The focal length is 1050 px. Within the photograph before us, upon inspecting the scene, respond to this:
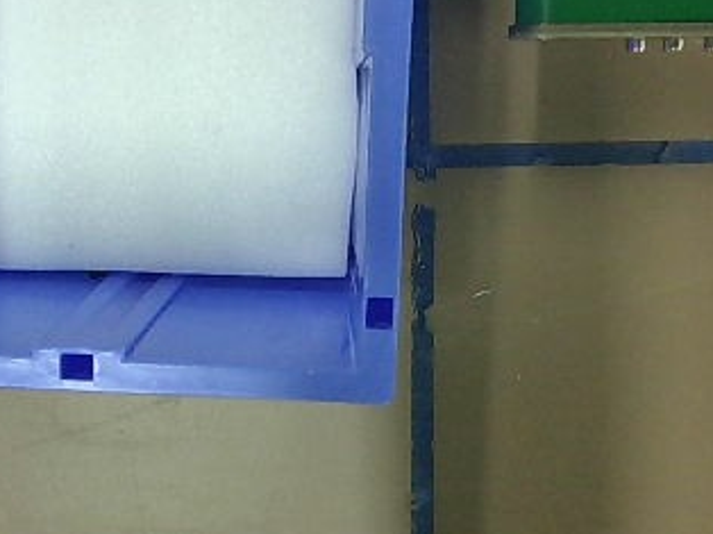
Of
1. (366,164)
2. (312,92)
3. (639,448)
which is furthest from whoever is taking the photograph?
(639,448)

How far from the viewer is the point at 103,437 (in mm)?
475

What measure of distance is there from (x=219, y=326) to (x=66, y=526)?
0.166 m

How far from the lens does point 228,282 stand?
433mm

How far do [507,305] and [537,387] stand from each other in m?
0.039

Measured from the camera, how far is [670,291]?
0.463m

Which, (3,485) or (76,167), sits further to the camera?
(3,485)

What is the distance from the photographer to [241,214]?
0.423 meters

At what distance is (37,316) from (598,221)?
23.7cm

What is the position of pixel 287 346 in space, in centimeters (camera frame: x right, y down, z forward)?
(-2.4, 2.7, 35.8)

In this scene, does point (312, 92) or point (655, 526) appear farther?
point (655, 526)

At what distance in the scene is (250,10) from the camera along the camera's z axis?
411 millimetres

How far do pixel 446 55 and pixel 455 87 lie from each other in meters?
0.014

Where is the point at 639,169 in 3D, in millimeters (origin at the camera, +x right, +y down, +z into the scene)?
(120, -42, 454)

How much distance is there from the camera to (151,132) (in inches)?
16.44

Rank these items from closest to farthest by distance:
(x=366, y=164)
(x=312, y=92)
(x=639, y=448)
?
(x=366, y=164)
(x=312, y=92)
(x=639, y=448)

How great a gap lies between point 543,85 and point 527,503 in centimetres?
18.6

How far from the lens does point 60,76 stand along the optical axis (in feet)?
1.357

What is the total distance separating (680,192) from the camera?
455 millimetres

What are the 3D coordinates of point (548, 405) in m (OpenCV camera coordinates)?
(0.085, 0.061, 0.472)

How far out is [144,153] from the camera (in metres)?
0.419

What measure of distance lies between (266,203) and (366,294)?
0.105 m
